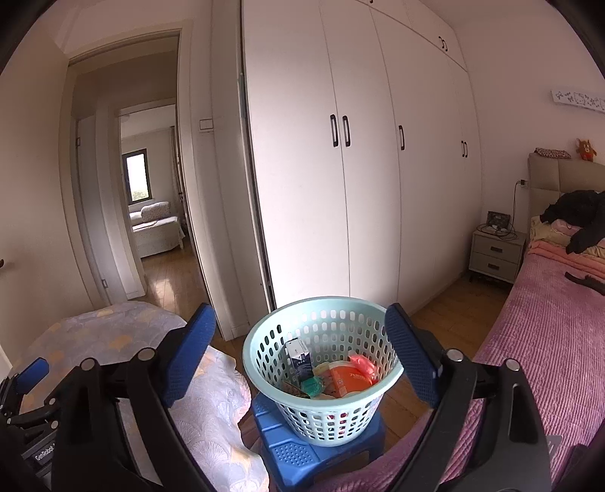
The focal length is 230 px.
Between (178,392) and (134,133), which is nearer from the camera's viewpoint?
(178,392)

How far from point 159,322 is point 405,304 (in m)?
1.310

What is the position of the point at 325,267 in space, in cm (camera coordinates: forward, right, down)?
(89.3, 9.1, 8.0)

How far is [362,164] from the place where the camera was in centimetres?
87.9

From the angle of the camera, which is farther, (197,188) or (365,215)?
(197,188)

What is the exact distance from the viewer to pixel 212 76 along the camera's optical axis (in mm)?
949

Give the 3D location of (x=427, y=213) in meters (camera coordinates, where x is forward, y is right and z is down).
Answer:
(1.197, 0.728, -0.189)

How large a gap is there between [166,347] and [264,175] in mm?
659

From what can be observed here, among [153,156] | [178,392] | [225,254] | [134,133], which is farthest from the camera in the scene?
[153,156]

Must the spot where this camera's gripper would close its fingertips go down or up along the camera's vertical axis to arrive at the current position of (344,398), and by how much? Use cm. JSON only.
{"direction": "down", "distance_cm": 14.7}

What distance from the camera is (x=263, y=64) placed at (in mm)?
579

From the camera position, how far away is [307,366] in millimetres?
420

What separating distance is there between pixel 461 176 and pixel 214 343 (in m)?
2.079

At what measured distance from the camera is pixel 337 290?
0.956m

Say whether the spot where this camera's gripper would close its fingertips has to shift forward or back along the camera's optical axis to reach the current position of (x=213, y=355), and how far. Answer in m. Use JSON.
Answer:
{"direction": "forward", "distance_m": 0.202}

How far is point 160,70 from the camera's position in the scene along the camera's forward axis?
1605 millimetres

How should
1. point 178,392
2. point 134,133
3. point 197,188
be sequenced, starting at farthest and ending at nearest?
point 134,133 > point 197,188 > point 178,392

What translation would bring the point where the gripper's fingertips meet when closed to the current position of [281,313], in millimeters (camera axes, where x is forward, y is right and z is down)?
(314, -41, 95)

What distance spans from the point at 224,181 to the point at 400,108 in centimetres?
94.2

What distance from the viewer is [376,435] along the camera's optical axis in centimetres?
36.7

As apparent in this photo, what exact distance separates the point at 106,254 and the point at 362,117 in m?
2.520

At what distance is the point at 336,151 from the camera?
0.802 meters

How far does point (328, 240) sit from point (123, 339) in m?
0.733

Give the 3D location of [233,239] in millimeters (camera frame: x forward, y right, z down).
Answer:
(1165, -352, -33)

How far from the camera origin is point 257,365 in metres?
0.336

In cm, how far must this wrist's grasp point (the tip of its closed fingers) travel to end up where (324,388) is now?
32.7
